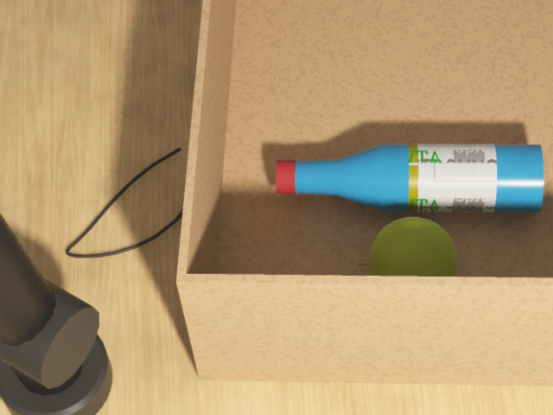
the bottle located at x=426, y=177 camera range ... 44.6 inches
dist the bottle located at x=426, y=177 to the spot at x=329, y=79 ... 7.1 inches
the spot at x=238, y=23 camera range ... 51.5 inches
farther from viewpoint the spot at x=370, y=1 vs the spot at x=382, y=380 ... the spot at x=370, y=1
